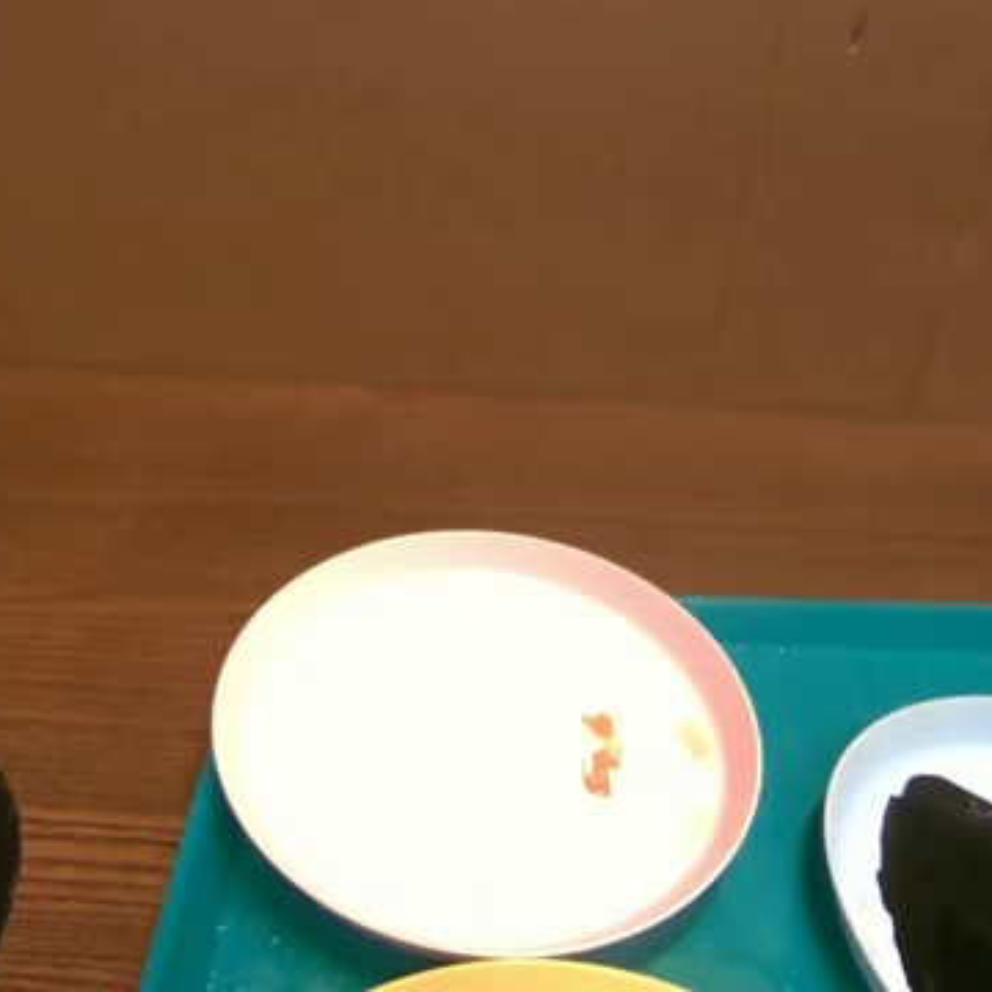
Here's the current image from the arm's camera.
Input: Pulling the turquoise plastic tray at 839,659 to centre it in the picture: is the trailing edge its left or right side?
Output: right
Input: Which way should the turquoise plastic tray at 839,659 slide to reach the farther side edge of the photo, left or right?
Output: left
